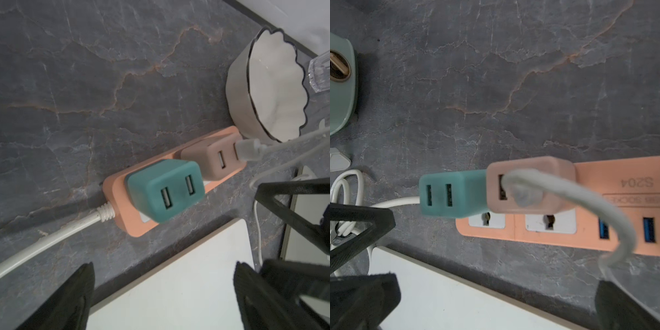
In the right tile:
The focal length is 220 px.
[INFO] tool-frame planar fingertip move to the teal plug at (450, 195) (mm; use signs: + is right and up): -24, 14
[INFO] the teal plug at (450, 195) along-axis offset from the gripper tips (mm): 49
